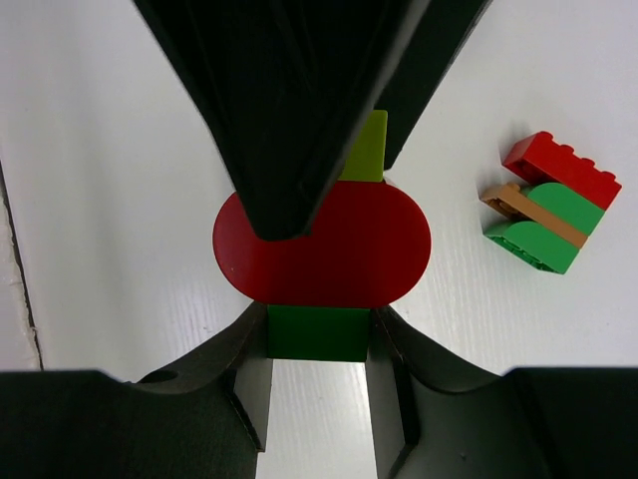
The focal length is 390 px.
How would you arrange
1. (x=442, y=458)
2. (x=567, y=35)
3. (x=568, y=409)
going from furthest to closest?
(x=567, y=35), (x=442, y=458), (x=568, y=409)

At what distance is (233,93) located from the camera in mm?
72

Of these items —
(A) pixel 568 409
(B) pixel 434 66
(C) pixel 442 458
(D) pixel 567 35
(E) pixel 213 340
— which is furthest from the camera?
(D) pixel 567 35

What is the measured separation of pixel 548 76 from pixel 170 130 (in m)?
0.267

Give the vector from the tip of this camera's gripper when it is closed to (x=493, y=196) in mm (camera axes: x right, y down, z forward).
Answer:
(112, -53, 105)

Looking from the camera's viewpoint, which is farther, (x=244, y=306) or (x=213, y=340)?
(x=244, y=306)

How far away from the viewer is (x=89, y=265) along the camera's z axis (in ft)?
0.923

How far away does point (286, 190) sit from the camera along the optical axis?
0.082 meters

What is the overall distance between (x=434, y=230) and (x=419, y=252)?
172 mm

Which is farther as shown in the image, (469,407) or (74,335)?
(74,335)

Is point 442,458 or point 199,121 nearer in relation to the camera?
point 442,458

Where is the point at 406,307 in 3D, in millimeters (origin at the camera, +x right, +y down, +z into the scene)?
(57, 45, 279)

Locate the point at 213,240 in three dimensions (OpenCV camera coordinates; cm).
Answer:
(-3.2, -0.1, 11.3)

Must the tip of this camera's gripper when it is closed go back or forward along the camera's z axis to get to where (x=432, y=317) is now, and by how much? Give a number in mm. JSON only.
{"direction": "forward", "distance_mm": 130}

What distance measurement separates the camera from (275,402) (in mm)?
283

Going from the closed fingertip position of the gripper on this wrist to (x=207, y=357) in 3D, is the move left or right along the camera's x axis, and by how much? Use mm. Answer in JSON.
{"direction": "left", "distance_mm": 23}

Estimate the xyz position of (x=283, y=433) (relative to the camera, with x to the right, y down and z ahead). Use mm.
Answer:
(-31, 138, 284)

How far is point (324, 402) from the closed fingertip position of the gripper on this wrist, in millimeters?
163

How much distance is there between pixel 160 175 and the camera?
27.8 centimetres

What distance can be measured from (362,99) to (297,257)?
0.183ft

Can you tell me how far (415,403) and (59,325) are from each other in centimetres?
30.2

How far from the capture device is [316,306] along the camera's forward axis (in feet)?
0.386

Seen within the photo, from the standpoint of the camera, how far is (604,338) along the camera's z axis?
0.277 meters

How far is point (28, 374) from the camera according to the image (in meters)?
0.034

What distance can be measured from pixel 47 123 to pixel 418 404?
322 mm

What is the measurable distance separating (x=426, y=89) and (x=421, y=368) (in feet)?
0.284

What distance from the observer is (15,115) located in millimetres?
278
